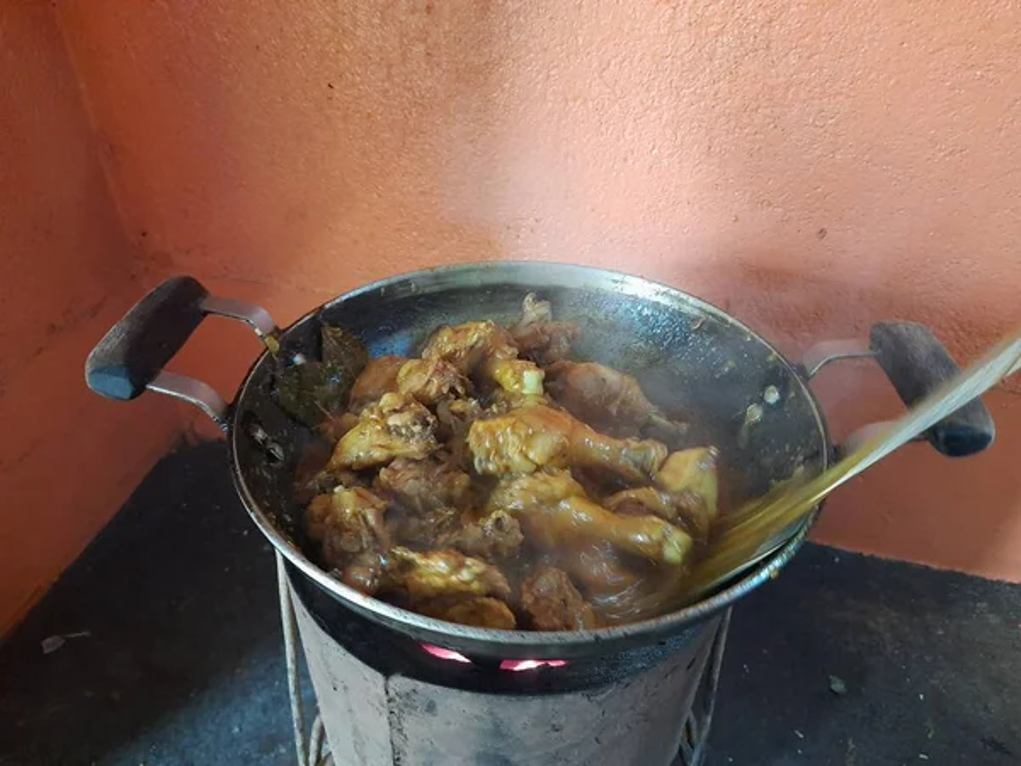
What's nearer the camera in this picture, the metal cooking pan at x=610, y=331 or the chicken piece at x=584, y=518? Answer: the chicken piece
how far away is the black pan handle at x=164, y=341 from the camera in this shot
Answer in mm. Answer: 686mm
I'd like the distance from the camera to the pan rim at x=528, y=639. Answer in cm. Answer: 54.9cm
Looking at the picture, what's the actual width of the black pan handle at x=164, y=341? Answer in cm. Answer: 10.8cm
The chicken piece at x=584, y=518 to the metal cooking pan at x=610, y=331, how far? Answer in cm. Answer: 16.9cm
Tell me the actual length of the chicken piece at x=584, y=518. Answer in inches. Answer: 4.5in
